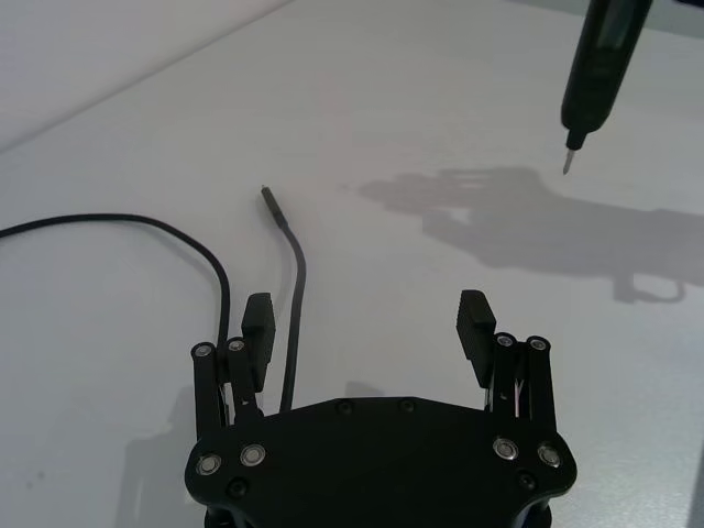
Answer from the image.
(1) How far from the camera would you say point (x=634, y=304) is? Answer in mm.
Solution: 247 mm
(2) camera to point (x=380, y=251) distance pls
Answer in mm.
Solution: 280 mm
(3) In this image, which is closer: point (x=160, y=100) or point (x=538, y=50)?
Solution: Point (x=160, y=100)
(4) How far into the scene is point (x=646, y=110), counting from the camera? Answer in mm.
Solution: 386 mm
(5) Any idea how far point (x=646, y=110) is from point (x=634, y=304)? Answer in mm.
Solution: 238 mm
(6) Looking at this photo, what's the depth of point (x=325, y=18)? Answer in mm.
Solution: 538 mm
